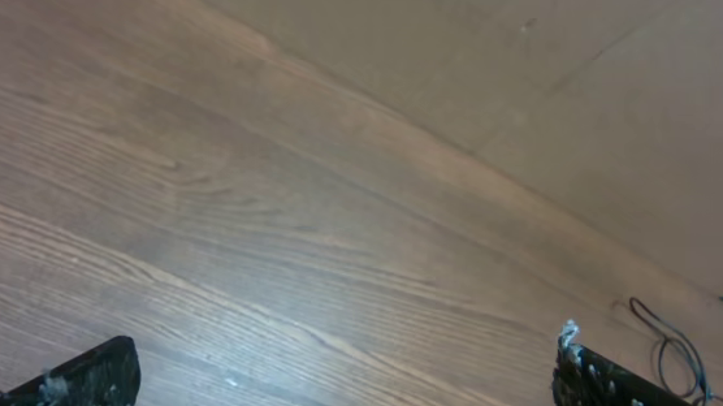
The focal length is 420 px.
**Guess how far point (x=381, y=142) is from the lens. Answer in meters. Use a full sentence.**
The distance from the camera to point (x=381, y=142) is 0.649 meters.

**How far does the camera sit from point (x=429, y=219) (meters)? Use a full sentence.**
The range from the camera to point (x=429, y=219) is 0.631 meters.

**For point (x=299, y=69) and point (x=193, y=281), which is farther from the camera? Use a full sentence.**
Looking at point (x=299, y=69) and point (x=193, y=281), the one further back is point (x=299, y=69).

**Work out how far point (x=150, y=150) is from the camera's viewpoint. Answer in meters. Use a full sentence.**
The picture puts point (x=150, y=150) at a depth of 0.479 meters.

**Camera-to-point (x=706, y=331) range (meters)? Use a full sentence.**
The z-distance from the camera to point (x=706, y=331) is 0.849 meters.

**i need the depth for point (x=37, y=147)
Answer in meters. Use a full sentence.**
The camera sees point (x=37, y=147) at a depth of 0.426 meters.

